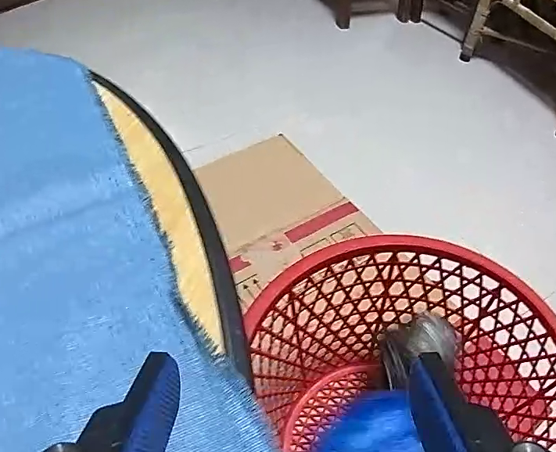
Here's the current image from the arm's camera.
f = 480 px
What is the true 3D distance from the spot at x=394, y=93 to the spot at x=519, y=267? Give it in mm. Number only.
721
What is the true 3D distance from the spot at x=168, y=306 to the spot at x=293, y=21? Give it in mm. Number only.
1807
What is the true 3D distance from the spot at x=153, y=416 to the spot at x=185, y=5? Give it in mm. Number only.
2130
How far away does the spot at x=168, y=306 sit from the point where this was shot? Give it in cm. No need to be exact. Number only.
23
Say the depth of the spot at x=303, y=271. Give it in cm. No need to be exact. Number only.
31
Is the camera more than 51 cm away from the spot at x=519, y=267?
yes
